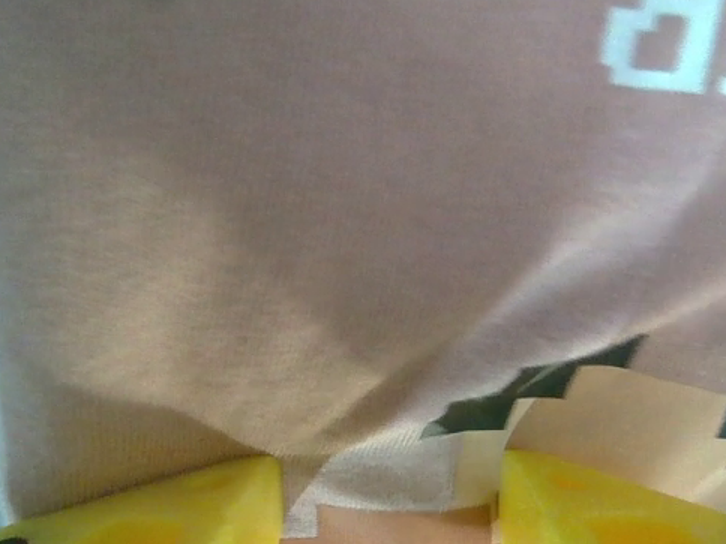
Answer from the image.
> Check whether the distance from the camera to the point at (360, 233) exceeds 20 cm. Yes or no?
no
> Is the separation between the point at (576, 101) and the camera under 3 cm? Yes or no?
no
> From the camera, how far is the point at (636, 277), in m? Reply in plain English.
The z-distance from the camera to the point at (636, 277) is 0.081 m.
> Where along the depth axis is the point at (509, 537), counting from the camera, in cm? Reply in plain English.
The distance from the camera to the point at (509, 537) is 8.3 cm.
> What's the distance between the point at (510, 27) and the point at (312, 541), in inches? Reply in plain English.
Taking depth into account, the point at (510, 27) and the point at (312, 541) are 3.3 in apart.
